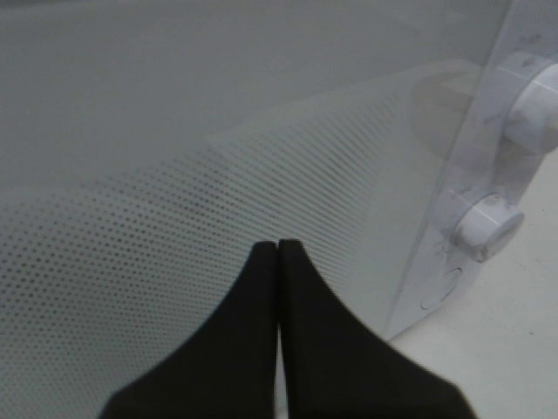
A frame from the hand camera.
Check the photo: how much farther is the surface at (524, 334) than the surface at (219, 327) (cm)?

Approximately 19.6 cm.

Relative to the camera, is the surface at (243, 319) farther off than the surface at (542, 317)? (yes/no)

No.

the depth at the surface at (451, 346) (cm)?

The depth is 26.5 cm.

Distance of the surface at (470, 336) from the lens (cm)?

27.1 cm or so.

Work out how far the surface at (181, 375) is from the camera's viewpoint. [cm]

Estimated at 6.2 cm.

